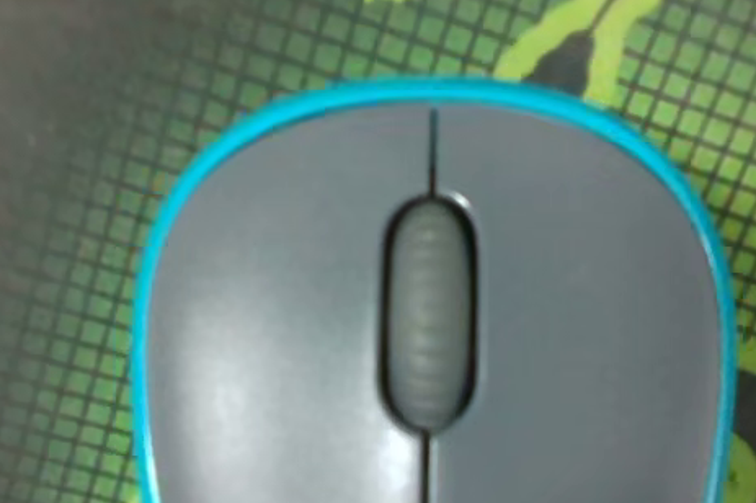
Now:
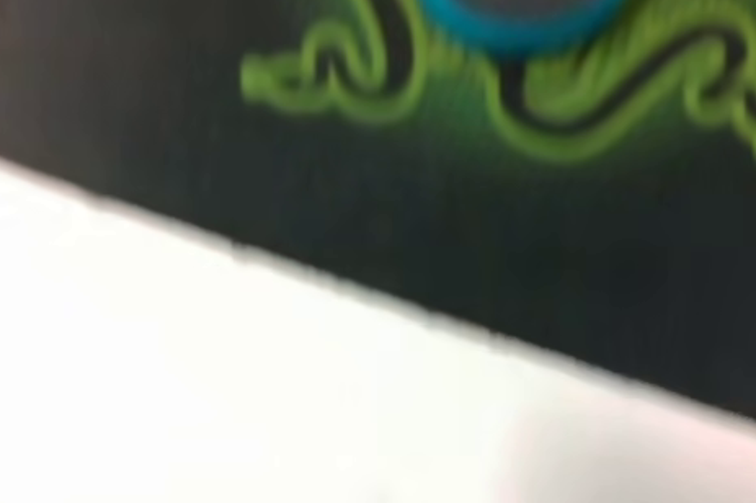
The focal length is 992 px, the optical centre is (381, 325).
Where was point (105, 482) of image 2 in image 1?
out of view
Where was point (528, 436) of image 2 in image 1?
out of view
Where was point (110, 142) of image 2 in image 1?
out of view
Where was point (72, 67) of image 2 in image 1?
out of view
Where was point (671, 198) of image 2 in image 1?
out of view
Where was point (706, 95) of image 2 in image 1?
out of view
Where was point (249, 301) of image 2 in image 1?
out of view
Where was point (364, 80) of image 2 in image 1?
out of view
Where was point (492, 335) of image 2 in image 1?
out of view
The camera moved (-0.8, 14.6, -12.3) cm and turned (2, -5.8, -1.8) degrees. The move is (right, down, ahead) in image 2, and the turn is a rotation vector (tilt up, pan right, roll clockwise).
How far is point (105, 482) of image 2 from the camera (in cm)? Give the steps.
Same point in image 1: out of view, so can't triangulate
Depth by eye ≈ 32.1 cm
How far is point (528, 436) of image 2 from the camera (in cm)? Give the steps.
Same point in image 1: out of view, so can't triangulate
Depth by eye ≈ 30.9 cm
